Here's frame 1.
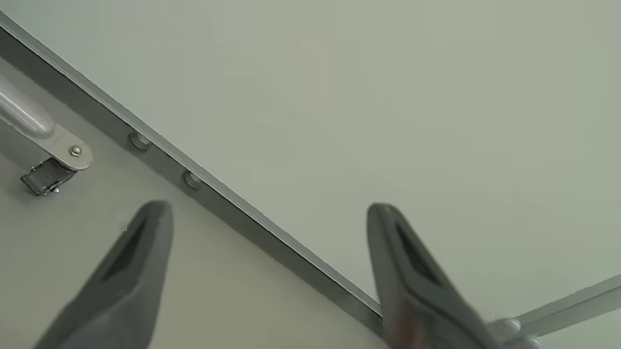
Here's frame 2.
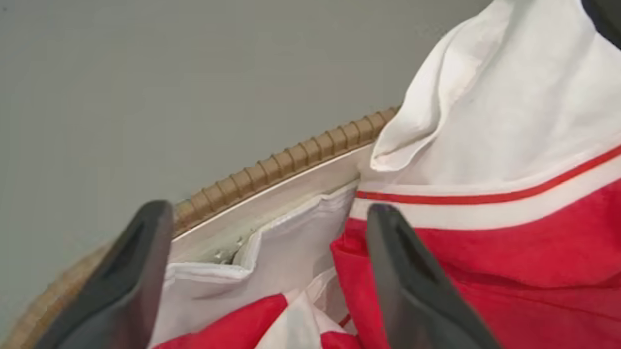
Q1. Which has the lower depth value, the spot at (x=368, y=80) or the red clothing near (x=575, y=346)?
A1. The red clothing near (x=575, y=346).

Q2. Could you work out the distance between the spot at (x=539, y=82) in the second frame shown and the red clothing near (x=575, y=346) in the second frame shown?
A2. 4 inches.

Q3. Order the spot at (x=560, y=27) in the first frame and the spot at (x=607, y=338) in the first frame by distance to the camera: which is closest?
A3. The spot at (x=560, y=27) in the first frame.

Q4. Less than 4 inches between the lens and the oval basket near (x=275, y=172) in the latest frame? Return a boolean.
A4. False

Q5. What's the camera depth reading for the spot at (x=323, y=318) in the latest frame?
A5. 9 inches.

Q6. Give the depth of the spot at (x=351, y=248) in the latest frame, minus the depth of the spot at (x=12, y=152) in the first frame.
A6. -14 inches.

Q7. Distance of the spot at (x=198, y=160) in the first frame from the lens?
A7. 28 inches.

